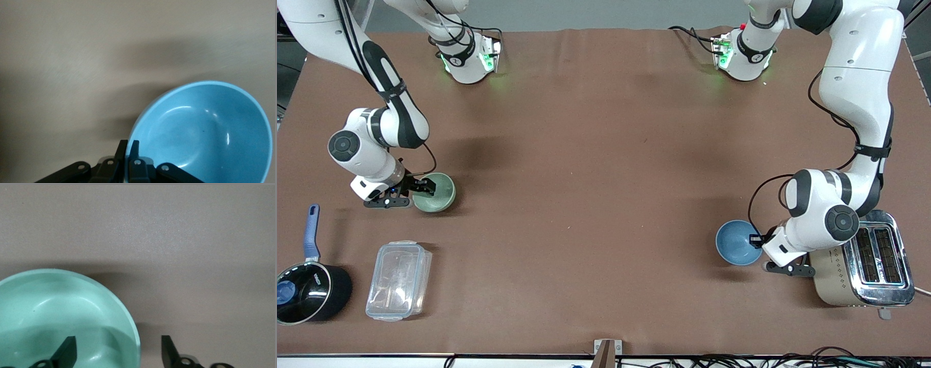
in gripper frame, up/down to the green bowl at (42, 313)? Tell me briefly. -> Around 1.0 inches up, I think.
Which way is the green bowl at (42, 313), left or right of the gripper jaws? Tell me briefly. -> Easy: left.
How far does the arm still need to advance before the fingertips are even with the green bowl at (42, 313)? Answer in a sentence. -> That'd be 0.4 inches.
